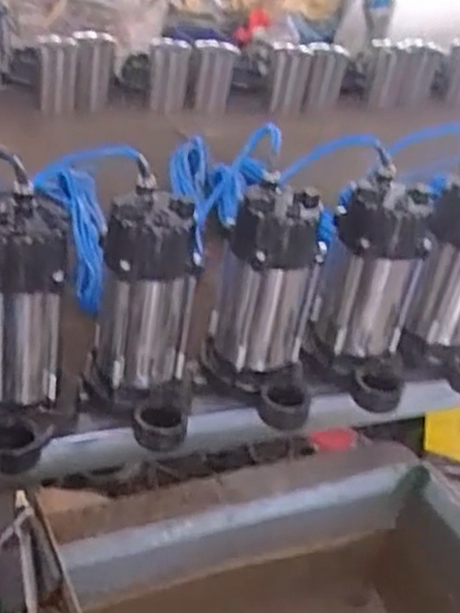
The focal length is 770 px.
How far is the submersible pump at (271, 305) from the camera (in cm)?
84.5
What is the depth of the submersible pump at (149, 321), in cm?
81.7
